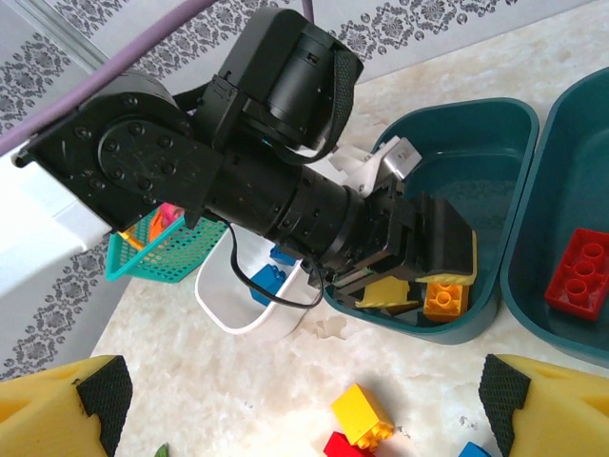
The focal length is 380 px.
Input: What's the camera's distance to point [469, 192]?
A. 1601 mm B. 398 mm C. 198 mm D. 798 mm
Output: B
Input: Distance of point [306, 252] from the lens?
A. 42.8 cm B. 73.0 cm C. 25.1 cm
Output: C
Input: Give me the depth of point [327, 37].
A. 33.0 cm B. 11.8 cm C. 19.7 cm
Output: C
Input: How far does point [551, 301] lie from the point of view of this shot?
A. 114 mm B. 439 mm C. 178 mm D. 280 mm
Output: D
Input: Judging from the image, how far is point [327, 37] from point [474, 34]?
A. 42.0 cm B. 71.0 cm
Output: A
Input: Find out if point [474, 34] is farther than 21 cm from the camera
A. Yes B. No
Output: A
